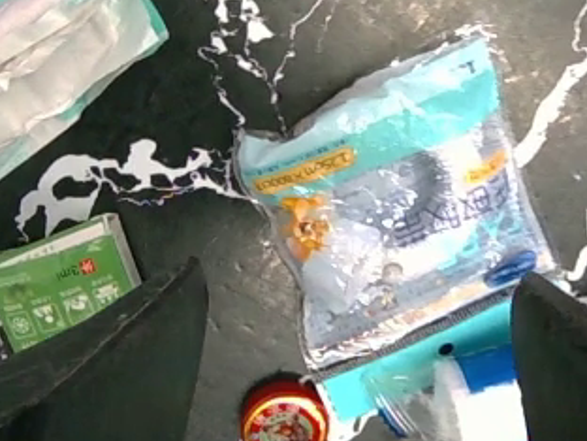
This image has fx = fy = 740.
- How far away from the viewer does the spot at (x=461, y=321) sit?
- 210 mm.
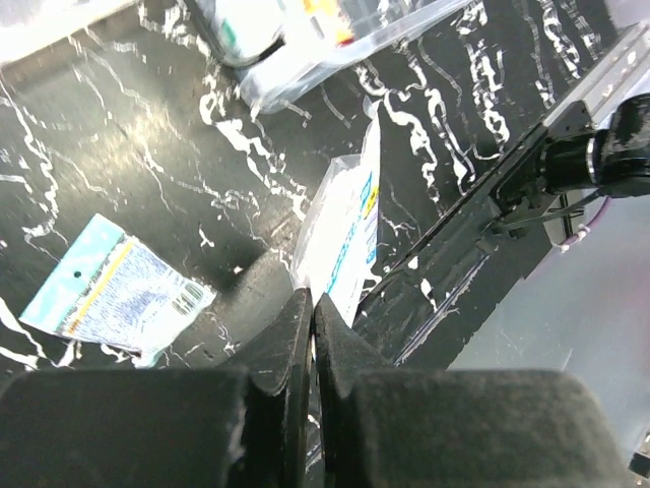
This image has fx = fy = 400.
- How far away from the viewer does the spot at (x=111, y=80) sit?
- 268 mm.
